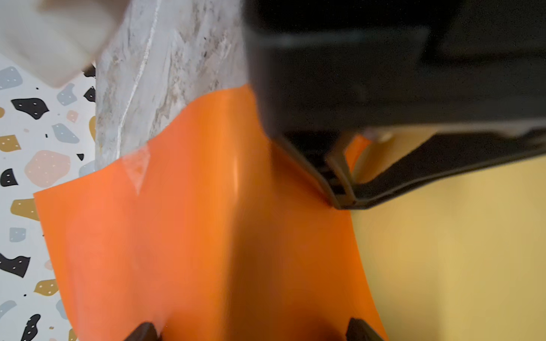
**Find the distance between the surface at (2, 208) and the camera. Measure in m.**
0.341 meters

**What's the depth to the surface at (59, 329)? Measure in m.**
0.366 meters

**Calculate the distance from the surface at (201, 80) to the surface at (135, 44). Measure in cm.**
16.4 centimeters

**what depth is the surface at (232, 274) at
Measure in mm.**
74 millimeters

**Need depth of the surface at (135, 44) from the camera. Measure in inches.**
12.5 inches

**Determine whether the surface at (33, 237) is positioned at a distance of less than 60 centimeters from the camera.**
yep

